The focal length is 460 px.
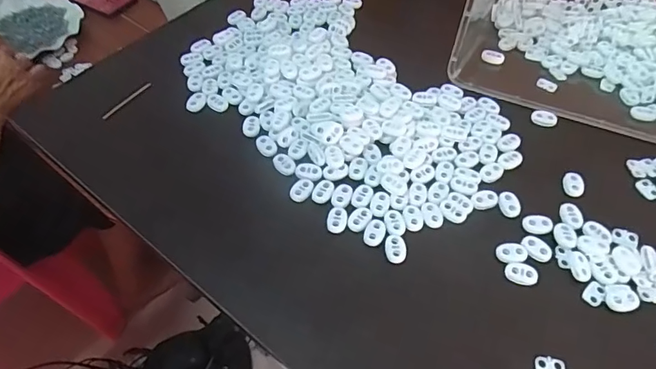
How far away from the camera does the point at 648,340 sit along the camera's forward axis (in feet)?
1.050

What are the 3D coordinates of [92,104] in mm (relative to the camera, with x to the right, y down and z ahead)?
(-218, -74, 429)

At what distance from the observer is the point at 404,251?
13.80 inches

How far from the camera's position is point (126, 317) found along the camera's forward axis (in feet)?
3.643

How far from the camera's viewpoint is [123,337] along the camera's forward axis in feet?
3.491

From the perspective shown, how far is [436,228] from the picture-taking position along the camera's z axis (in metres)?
0.365

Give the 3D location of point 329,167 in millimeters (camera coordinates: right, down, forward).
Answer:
(1, -15, 395)

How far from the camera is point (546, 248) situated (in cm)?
35.2

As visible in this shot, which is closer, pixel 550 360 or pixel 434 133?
pixel 550 360

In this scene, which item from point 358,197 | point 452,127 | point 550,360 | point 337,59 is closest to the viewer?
point 550,360

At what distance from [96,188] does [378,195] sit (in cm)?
24.8

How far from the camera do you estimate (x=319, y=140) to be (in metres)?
0.407

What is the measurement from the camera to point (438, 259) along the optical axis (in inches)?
14.26

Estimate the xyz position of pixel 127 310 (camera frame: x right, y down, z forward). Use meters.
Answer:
(-0.477, 0.300, 1.107)

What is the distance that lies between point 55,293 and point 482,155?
0.877 meters

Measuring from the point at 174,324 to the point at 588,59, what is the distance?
0.982m

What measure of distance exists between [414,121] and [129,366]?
88.7 centimetres

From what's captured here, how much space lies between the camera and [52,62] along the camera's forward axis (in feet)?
2.626

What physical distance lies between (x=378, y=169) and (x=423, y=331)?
0.134 metres

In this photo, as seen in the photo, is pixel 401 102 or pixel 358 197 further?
pixel 401 102

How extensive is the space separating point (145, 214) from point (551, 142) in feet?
1.193

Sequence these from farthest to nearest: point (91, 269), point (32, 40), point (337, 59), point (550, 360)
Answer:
point (91, 269) > point (32, 40) > point (337, 59) > point (550, 360)

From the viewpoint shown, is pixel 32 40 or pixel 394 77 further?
pixel 32 40
